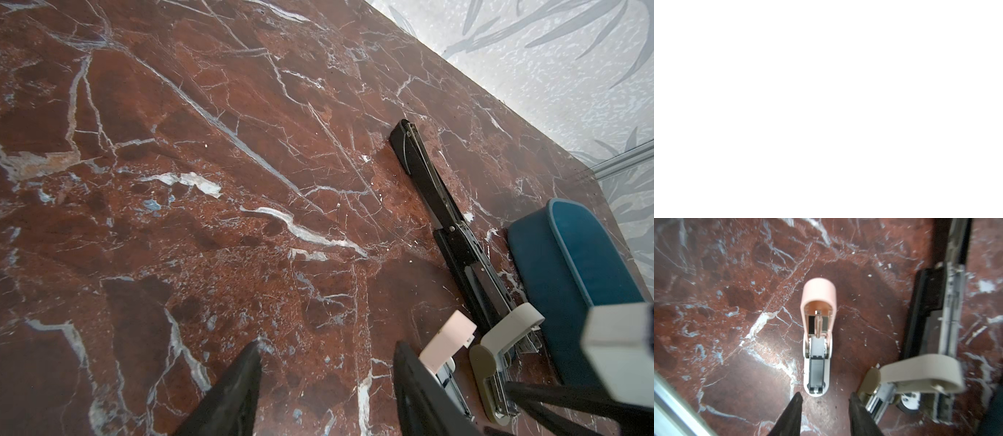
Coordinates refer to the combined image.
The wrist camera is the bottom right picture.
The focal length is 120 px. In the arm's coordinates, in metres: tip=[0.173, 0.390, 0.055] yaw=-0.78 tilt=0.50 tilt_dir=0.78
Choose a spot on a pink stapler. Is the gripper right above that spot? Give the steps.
Pink stapler: at (817, 331)
Spot straight below the gripper: (822, 382)
Gap right in the picture ≈ -0.004 m
Gap up in the picture ≈ 0.048 m
Picture right, in the arm's axes = (cos(yaw), sin(yaw)) = (cos(-0.78), sin(-0.78)) = (0.711, -0.703)
Picture up, in the arm's axes = (-sin(yaw), cos(yaw)) = (0.703, 0.711)
Move = gap right * picture right + gap up * picture up = -0.004 * (0.711, -0.703) + 0.048 * (0.703, 0.711) = (0.031, 0.037) m
Target = tip + move = (0.173, 0.390) + (0.031, 0.037) = (0.204, 0.427) m
Length of the move = sqrt(0.031^2 + 0.037^2) = 0.048 m
Lined up (within 0.02 m)? 0.048 >= 0.02, so no
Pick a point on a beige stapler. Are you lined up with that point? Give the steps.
Beige stapler: at (919, 371)
Spot straight below the gripper: (822, 382)
Gap right in the picture ≈ 0.066 m
Gap up in the picture ≈ 0.022 m
Picture right, in the arm's axes = (cos(yaw), sin(yaw)) = (cos(-0.78), sin(-0.78)) = (0.711, -0.703)
Picture up, in the arm's axes = (-sin(yaw), cos(yaw)) = (0.703, 0.711)
Move = gap right * picture right + gap up * picture up = 0.066 * (0.711, -0.703) + 0.022 * (0.703, 0.711) = (0.062, -0.031) m
Target = tip + move = (0.173, 0.390) + (0.062, -0.031) = (0.235, 0.359) m
Length of the move = sqrt(0.062^2 + (-0.031)^2) = 0.069 m
Lined up (within 0.02 m)? 0.069 >= 0.02, so no
